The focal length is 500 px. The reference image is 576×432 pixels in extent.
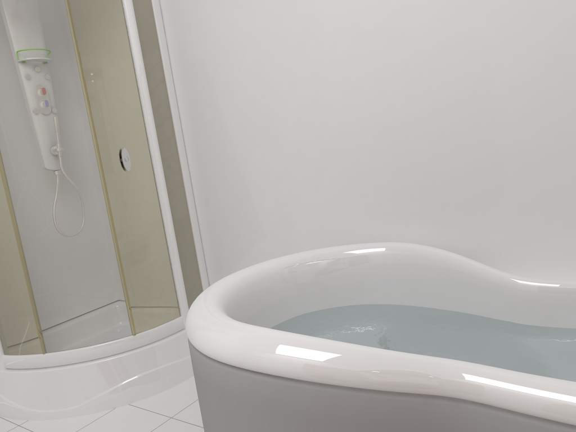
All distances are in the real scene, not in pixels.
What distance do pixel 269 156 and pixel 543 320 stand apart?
52.0 inches

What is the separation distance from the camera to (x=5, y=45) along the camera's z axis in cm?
273

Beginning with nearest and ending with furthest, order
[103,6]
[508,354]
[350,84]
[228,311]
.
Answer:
[508,354] → [228,311] → [350,84] → [103,6]

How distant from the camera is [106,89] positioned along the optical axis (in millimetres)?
2235

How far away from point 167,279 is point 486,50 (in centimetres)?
172

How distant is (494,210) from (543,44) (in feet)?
1.86

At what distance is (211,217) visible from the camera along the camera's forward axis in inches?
103

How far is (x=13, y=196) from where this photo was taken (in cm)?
273

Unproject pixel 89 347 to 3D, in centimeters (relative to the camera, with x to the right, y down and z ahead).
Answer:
(-91, 60, 228)

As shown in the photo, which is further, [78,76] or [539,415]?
[78,76]

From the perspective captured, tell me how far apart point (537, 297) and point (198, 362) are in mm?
1023

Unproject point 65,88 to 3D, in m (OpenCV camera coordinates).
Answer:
(-1.34, -0.77, 3.00)

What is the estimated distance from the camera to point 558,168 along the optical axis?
1641mm

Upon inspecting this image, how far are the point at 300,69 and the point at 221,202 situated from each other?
2.64ft

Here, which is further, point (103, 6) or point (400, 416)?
point (103, 6)

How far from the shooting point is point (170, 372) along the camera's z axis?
242 cm

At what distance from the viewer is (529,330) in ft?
4.92

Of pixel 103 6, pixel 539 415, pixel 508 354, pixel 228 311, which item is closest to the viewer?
pixel 539 415

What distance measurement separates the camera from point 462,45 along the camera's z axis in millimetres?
1735

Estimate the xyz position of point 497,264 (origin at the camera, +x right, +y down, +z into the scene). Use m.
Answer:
(0.76, 0.18, 1.82)

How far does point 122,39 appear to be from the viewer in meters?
2.30

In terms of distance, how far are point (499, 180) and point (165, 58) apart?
5.59 feet

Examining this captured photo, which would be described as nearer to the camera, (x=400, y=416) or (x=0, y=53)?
(x=400, y=416)
